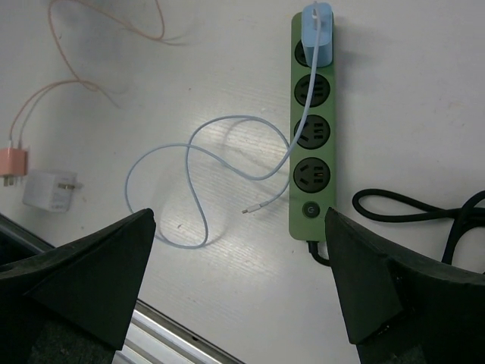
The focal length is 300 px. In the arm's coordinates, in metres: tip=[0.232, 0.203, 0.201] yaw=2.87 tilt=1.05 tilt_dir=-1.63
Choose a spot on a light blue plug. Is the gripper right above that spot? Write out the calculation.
Light blue plug: at (308, 29)
Spot straight below the gripper: (300, 219)
Error right in the image ≈ 0.022 m
Error up in the image ≈ 0.174 m
Image right, in the arm's axes = (cos(yaw), sin(yaw)) = (cos(2.87), sin(2.87)) = (-0.963, 0.268)
Image up, in the arm's axes = (-sin(yaw), cos(yaw)) = (-0.268, -0.963)
Move = error right × image right + error up × image up = 0.022 × (-0.963, 0.268) + 0.174 × (-0.268, -0.963) = (-0.068, -0.162) m
New position = tip + move = (0.232, 0.203) + (-0.068, -0.162) = (0.164, 0.041) m
Distance to move = √((-0.068)² + (-0.162)²) = 0.176 m
Lined up (within 0.02 m)? 0.176 ≥ 0.02, so no
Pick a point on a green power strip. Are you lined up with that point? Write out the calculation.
Green power strip: at (312, 158)
Spot straight below the gripper: (300, 219)
Error right in the image ≈ 0.015 m
Error up in the image ≈ 0.061 m
Image right, in the arm's axes = (cos(yaw), sin(yaw)) = (cos(2.87), sin(2.87)) = (-0.963, 0.268)
Image up, in the arm's axes = (-sin(yaw), cos(yaw)) = (-0.268, -0.963)
Move = error right × image right + error up × image up = 0.015 × (-0.963, 0.268) + 0.061 × (-0.268, -0.963) = (-0.031, -0.055) m
New position = tip + move = (0.232, 0.203) + (-0.031, -0.055) = (0.201, 0.148) m
Distance to move = √((-0.031)² + (-0.055)²) = 0.063 m
Lined up (within 0.02 m)? 0.063 ≥ 0.02, so no
